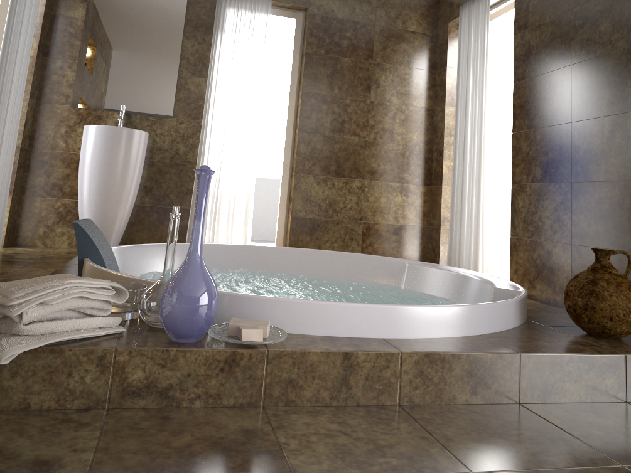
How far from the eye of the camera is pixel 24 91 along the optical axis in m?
3.83

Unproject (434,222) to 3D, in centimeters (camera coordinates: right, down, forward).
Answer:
(104, -13, 486)

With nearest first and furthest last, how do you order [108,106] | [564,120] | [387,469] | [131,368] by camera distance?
1. [387,469]
2. [131,368]
3. [564,120]
4. [108,106]

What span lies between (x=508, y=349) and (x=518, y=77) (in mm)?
2690

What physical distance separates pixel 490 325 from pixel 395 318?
14.2 inches

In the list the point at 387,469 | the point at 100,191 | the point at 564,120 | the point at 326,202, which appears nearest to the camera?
the point at 387,469

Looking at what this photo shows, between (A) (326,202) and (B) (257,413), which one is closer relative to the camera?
(B) (257,413)

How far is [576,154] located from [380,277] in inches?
53.6

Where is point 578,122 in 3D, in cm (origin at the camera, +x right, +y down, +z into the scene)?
(155, -66, 312)

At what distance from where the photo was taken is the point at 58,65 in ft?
13.3

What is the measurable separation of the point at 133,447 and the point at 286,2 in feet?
13.5

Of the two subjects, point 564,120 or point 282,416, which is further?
point 564,120

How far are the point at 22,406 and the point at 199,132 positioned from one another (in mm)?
3372

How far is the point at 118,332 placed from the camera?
137cm

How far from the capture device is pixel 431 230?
4909 millimetres

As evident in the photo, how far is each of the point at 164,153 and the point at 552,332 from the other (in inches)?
130

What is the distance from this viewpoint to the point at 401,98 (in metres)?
4.79

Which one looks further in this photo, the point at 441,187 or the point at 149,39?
the point at 441,187

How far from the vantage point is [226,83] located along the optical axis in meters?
4.35

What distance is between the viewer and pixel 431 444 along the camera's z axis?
4.02 ft

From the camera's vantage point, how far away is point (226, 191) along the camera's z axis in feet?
14.6

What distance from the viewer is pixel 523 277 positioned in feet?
12.0

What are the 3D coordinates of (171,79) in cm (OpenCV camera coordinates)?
(-118, -125, 426)
